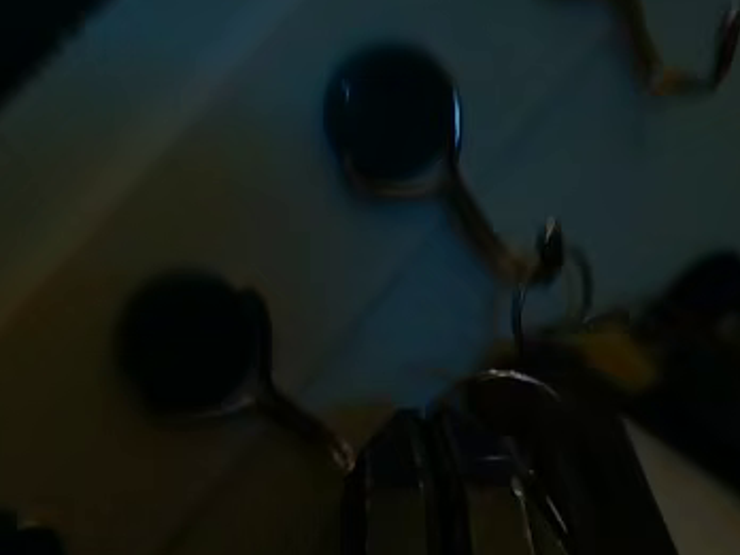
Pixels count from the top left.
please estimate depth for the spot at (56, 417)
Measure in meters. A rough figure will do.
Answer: Its depth is about 0.11 m.
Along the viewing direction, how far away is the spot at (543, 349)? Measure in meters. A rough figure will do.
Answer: About 0.14 m.
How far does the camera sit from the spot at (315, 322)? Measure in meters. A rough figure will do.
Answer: Around 0.13 m.
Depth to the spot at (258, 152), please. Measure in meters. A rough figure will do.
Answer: Close to 0.12 m.
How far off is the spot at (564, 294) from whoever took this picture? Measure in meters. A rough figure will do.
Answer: Close to 0.14 m.
